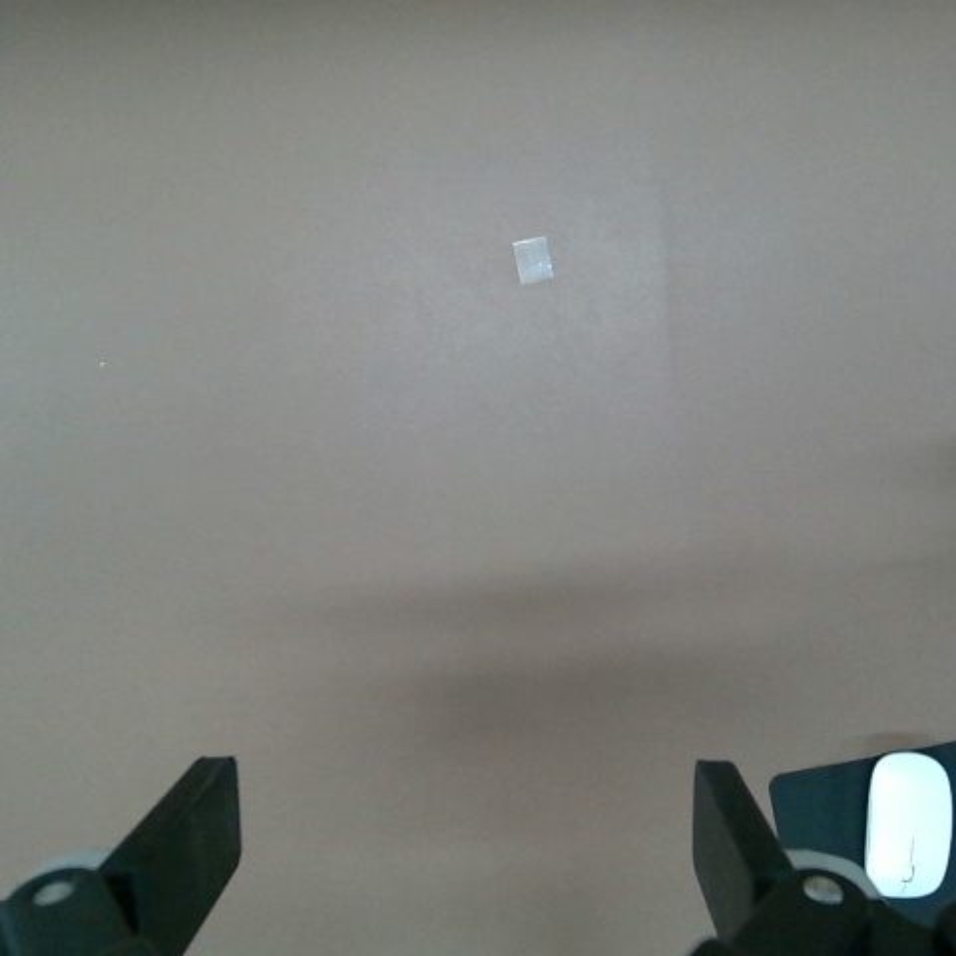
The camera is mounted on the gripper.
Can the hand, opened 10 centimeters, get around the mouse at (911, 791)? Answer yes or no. Yes.
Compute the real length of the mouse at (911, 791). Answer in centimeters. Roughly 10.7 centimeters at its longest.
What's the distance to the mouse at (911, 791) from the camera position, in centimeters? 54.6 centimeters, roughly.
